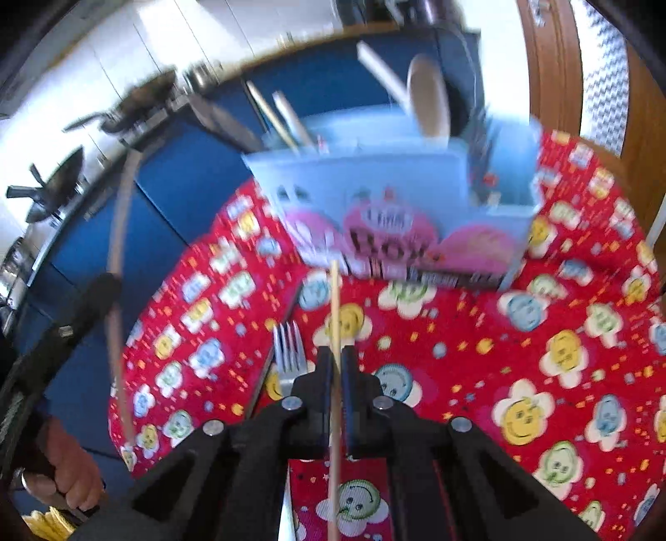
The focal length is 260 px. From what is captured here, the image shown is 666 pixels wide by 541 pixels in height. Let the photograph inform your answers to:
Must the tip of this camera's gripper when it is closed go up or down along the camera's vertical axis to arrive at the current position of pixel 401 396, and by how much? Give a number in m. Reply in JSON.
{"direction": "down", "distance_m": 0.028}

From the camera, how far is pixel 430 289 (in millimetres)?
177

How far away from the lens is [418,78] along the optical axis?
0.320 ft

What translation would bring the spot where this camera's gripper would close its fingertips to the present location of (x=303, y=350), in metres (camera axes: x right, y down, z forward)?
(-0.023, 0.007, 0.051)

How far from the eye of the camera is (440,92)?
0.348 ft

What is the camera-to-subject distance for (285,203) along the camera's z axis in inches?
6.87

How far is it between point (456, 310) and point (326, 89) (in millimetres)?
774

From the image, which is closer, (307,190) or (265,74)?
(307,190)

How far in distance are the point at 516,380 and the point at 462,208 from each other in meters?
0.11

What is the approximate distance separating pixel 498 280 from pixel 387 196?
10.0 centimetres

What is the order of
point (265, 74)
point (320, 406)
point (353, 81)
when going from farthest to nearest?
point (353, 81) → point (265, 74) → point (320, 406)

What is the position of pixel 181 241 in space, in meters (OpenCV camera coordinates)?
(-0.454, -0.143, 0.654)

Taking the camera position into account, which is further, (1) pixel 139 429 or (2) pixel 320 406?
(1) pixel 139 429

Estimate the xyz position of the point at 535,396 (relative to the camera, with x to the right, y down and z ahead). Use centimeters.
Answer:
(12.0, 6.4, 10.7)

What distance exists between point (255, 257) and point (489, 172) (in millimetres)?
235

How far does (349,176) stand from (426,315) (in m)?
0.10

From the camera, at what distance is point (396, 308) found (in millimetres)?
177

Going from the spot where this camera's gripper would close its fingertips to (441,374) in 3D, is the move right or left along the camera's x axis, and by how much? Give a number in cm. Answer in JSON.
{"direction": "right", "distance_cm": 6.4}

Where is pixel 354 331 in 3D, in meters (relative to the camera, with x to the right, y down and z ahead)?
(0.014, 0.029, 0.176)

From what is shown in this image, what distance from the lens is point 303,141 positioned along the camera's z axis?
7.19 inches

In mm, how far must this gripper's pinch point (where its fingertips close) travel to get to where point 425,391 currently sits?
59

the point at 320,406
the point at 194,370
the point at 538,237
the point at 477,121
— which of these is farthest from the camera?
the point at 194,370

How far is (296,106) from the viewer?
600mm

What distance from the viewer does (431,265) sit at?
165 mm

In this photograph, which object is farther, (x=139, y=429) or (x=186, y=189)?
(x=186, y=189)

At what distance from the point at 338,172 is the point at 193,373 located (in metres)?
0.21

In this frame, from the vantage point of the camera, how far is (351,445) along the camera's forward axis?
65mm
